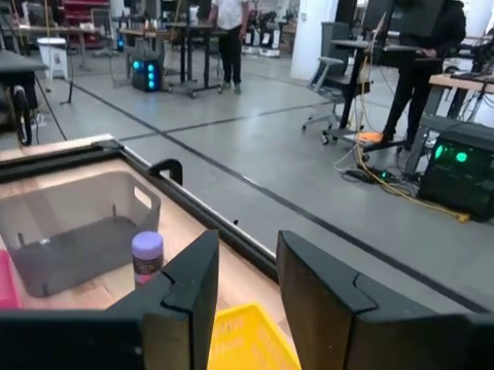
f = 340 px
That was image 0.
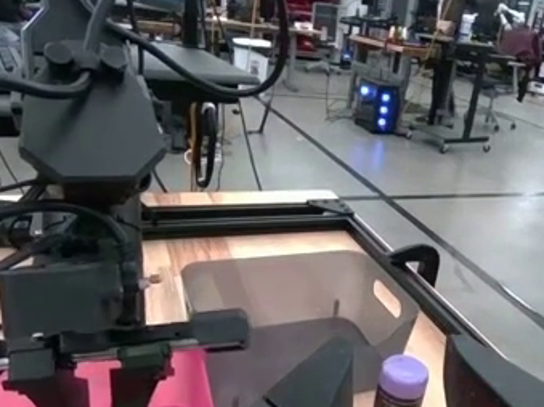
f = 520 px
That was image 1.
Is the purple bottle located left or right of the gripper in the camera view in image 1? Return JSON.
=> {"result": "right"}
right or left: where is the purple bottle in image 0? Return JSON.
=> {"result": "left"}
